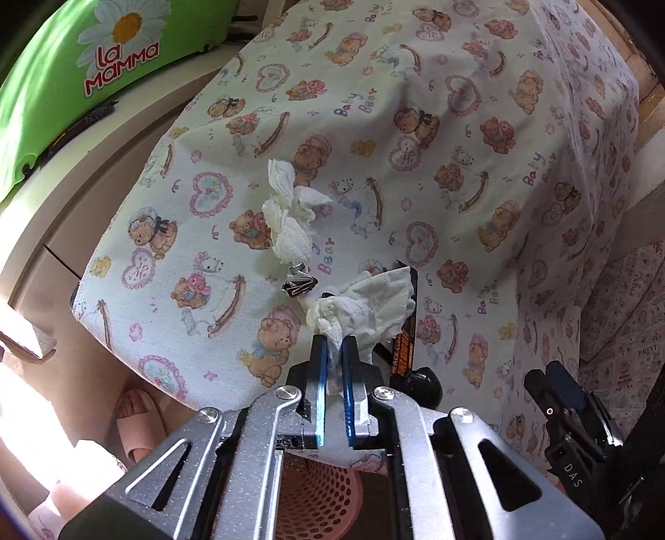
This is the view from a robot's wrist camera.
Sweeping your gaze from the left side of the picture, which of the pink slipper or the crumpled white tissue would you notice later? the crumpled white tissue
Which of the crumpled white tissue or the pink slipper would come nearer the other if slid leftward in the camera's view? the crumpled white tissue
